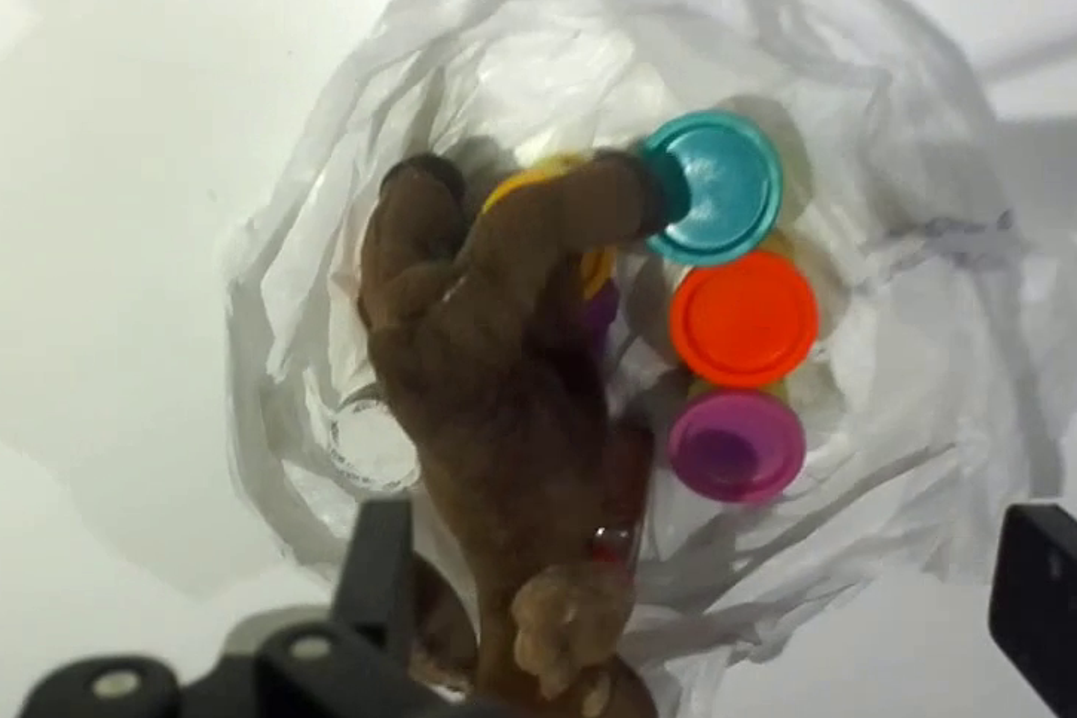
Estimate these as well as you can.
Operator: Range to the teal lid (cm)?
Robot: 36.9cm.
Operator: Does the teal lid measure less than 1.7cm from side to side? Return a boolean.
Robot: False
